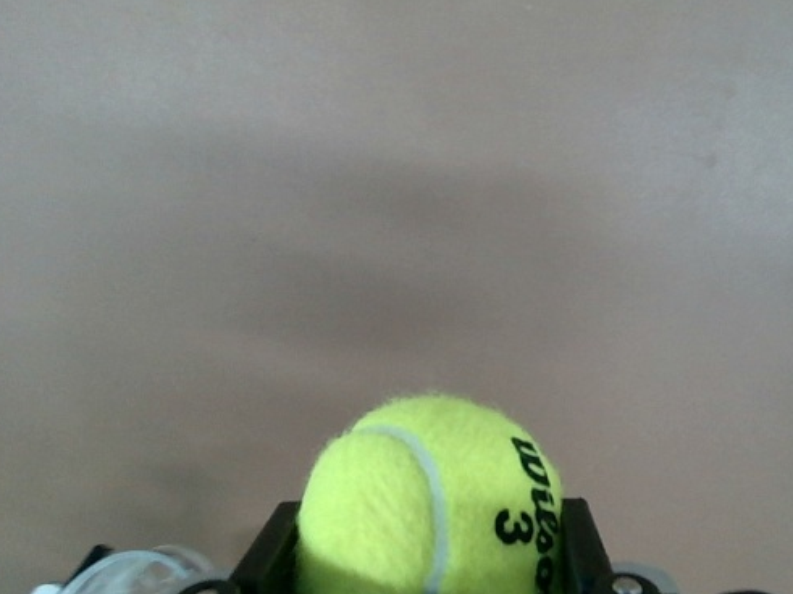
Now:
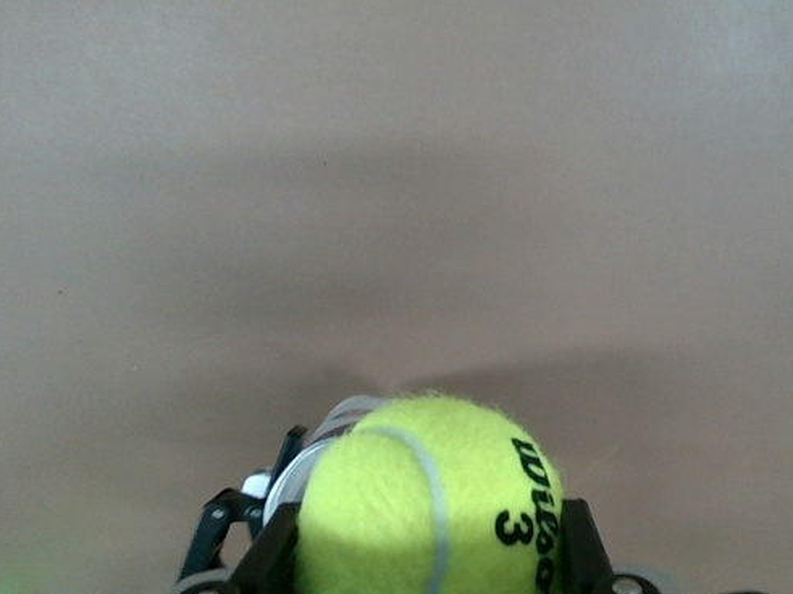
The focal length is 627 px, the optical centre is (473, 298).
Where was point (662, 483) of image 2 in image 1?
out of view
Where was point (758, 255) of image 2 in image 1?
[642, 416]
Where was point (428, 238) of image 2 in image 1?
[335, 330]
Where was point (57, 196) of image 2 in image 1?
[3, 213]
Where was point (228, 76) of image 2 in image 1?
[181, 141]
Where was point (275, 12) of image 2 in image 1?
[234, 94]
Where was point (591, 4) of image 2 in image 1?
[521, 150]
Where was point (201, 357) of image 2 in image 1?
[102, 393]
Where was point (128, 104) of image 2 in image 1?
[86, 145]
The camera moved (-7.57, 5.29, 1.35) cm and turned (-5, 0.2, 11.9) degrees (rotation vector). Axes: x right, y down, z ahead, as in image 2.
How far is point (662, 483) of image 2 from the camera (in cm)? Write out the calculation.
Match in image 1: out of view, so can't triangulate
Depth ≈ 53.8 cm
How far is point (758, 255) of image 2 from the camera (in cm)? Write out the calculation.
Match in image 1: (642, 416)
Lens distortion: small
Corrected for the turn = (642, 416) rotated by (5, -0.2, -11.9) degrees = (653, 324)
Shift in x = 653 − 758 = -105 px
Pixels from centre = 653 − 473 = 180 px
Depth = (focal length × move right − pixels from centre × move ahead) / shift = (627 × (-7.57) − 180 × 1.35) / (-105) = (-4746.39 − 243) / (-105) = -4989.39 / (-105) = 47.5 cm
